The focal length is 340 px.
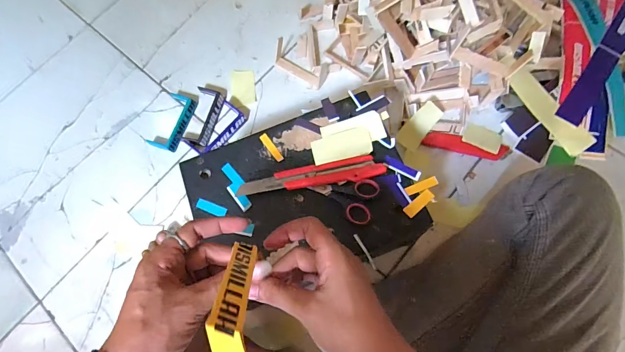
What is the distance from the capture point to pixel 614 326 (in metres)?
0.370

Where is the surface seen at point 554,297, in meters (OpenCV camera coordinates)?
(0.266, 0.133, 0.379)

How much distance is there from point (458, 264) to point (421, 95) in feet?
0.945

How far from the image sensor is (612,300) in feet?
1.222

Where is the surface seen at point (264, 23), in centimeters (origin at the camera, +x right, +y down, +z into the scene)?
(-9.6, -30.4, 68.7)

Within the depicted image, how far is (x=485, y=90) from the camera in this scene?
58.4 centimetres

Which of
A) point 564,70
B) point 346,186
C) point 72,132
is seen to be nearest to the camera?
point 346,186

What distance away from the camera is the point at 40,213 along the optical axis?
0.613m

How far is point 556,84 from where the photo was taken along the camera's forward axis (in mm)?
553

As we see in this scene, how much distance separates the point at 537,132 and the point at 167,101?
0.650 metres

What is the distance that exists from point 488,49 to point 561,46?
13.9 centimetres

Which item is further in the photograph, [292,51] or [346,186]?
[292,51]

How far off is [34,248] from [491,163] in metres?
0.786

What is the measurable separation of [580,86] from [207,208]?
0.601 m

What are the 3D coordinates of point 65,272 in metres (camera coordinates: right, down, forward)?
(-0.413, 0.162, 0.575)

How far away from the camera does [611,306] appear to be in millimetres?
372

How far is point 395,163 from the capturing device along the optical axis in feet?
1.439

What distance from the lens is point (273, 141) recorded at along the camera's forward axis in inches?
18.26

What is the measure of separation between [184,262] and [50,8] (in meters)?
0.775

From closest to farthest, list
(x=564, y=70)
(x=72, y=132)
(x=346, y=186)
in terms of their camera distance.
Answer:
(x=346, y=186) → (x=564, y=70) → (x=72, y=132)

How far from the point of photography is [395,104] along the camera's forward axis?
60.2 centimetres

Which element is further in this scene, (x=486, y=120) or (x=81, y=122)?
(x=81, y=122)

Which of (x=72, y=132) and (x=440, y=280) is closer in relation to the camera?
(x=440, y=280)
